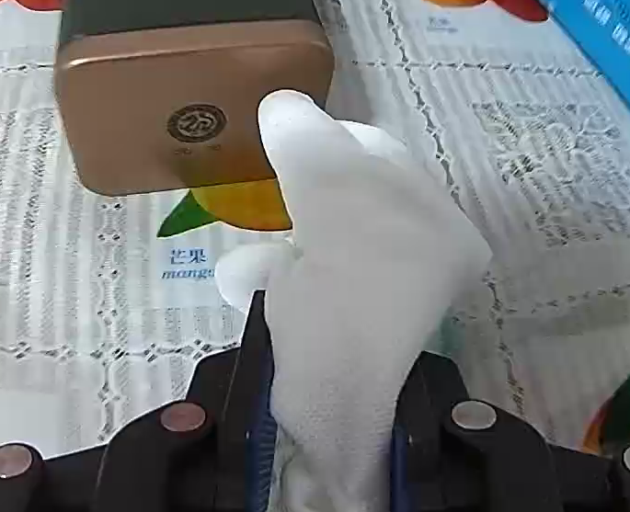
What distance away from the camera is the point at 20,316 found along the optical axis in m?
0.158

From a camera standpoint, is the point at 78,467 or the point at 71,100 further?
the point at 71,100

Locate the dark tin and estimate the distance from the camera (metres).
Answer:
(187, 5), 0.145 metres

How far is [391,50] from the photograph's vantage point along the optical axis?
0.241 metres

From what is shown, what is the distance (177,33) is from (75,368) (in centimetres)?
10.0

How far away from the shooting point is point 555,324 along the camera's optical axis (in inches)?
7.33

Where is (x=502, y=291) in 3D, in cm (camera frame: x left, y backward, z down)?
(-6.5, -18.9, 1.4)

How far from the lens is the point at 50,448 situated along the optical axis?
0.141m

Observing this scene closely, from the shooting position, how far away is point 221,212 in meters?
0.188

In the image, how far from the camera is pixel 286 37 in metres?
0.146

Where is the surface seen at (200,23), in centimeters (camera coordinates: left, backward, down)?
(3.2, -14.3, -6.3)

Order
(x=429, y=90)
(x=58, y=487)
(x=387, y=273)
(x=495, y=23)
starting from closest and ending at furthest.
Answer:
(x=58, y=487) → (x=387, y=273) → (x=429, y=90) → (x=495, y=23)

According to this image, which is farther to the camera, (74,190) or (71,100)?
(74,190)

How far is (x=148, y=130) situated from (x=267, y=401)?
0.330 ft

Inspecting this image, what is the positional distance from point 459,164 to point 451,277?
0.371ft

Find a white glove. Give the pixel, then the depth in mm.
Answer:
[361,263], 114 mm

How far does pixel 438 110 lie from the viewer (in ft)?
0.744

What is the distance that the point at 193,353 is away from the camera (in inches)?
6.46

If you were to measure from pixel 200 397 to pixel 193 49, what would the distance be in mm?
94
